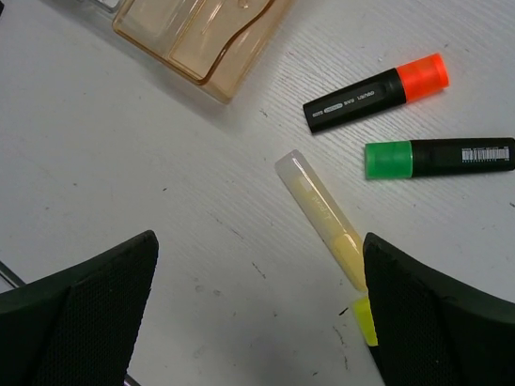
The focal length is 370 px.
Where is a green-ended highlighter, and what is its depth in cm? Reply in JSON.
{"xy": [446, 156], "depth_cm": 25.9}
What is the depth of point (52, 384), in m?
0.08
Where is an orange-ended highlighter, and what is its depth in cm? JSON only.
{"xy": [402, 84], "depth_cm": 26.3}
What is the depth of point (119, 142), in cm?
31.4
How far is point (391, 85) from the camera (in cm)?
26.4
